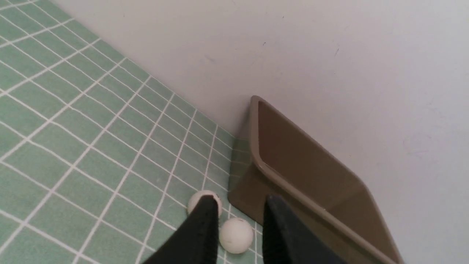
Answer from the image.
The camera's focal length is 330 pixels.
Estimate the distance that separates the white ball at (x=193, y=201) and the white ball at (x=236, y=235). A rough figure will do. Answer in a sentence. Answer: The white ball at (x=193, y=201) and the white ball at (x=236, y=235) sit about 6 centimetres from each other.
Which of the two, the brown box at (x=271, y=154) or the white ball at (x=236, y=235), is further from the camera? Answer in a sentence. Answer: Looking at the brown box at (x=271, y=154) and the white ball at (x=236, y=235), the one further back is the brown box.
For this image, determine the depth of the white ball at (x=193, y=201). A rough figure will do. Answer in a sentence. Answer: The estimated depth of the white ball at (x=193, y=201) from the camera is 38 centimetres.
